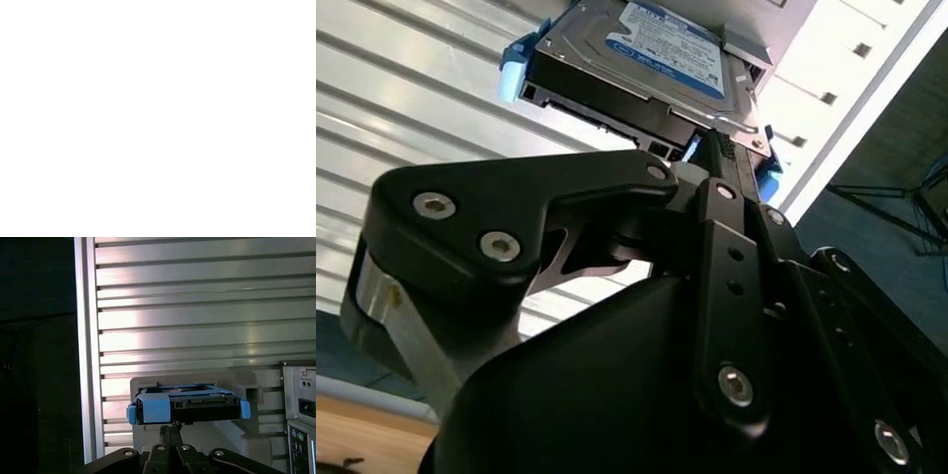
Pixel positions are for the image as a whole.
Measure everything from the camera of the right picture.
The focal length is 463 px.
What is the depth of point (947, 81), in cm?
113.2
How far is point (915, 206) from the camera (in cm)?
125.6
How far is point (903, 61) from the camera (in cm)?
32.1
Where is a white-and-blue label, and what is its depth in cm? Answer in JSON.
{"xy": [666, 48], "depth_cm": 23.0}
